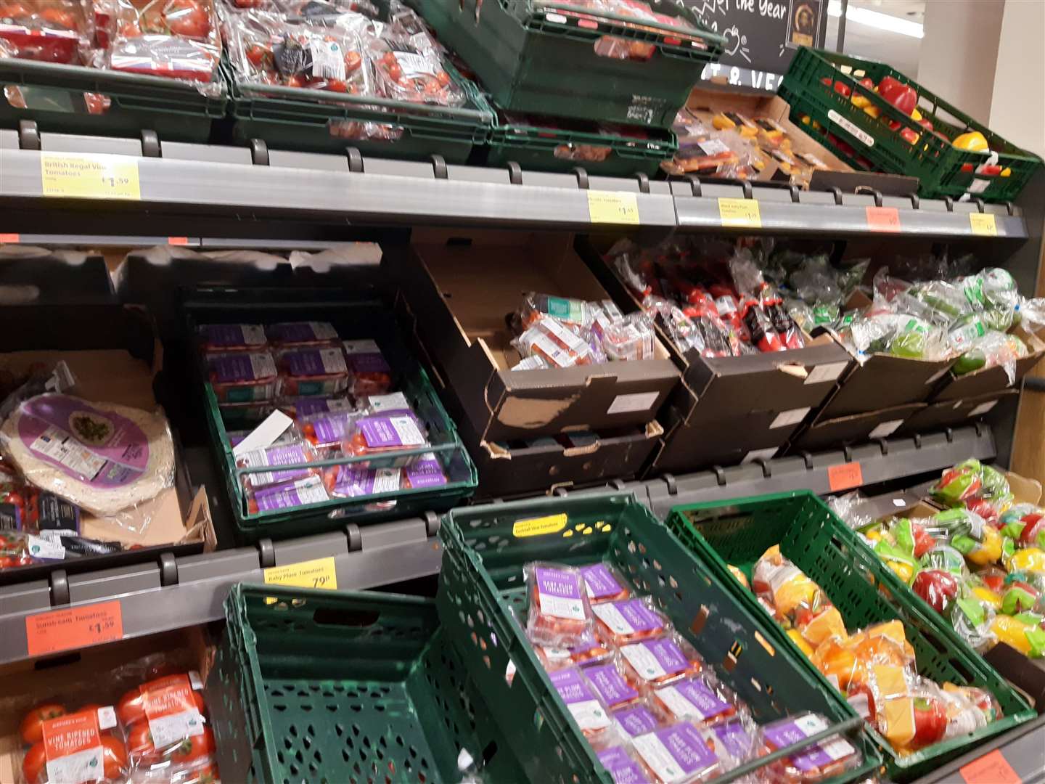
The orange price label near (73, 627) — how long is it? 13cm.
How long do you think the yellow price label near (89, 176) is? 12cm.
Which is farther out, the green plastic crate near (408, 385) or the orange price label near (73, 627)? The green plastic crate.
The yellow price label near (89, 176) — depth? 138cm.
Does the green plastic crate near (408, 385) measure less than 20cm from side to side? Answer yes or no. No.
